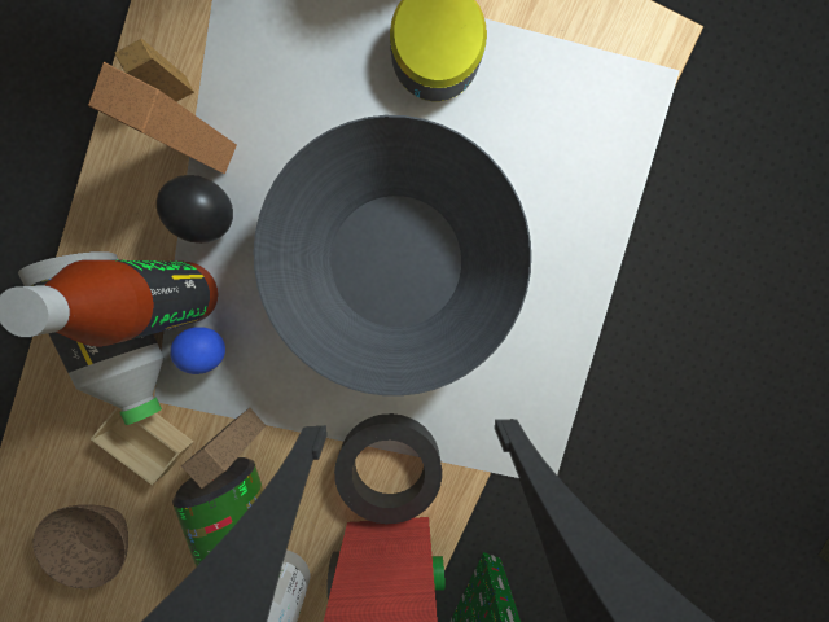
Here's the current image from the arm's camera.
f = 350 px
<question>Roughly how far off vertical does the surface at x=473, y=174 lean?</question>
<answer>Approximately 35°.</answer>
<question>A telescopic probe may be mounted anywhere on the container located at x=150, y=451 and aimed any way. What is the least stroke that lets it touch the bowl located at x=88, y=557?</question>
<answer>Approximately 5.1 cm.</answer>
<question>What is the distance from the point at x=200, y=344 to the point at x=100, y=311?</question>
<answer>Approximately 9.6 cm.</answer>
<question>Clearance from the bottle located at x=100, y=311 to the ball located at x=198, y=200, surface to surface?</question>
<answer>Approximately 2.4 cm.</answer>
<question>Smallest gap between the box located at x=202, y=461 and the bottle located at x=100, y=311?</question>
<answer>Approximately 10.5 cm.</answer>
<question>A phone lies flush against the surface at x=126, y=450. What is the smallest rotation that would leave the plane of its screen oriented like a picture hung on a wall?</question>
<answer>Approximately 2°.</answer>
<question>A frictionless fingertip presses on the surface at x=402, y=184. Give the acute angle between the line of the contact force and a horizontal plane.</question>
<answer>Approximately 37°.</answer>
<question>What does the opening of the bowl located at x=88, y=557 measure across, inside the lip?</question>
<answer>Approximately 9.2 cm.</answer>
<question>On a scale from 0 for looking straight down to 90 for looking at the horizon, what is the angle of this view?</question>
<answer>Approximately 7°.</answer>
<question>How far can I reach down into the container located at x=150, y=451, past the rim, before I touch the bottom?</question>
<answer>Approximately 2.2 cm.</answer>
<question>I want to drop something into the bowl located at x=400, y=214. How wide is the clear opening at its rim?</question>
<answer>Approximately 22.5 cm.</answer>
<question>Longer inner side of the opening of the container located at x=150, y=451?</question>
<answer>Approximately 7.3 cm.</answer>
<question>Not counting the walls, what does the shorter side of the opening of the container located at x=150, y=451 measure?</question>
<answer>Approximately 4.3 cm.</answer>
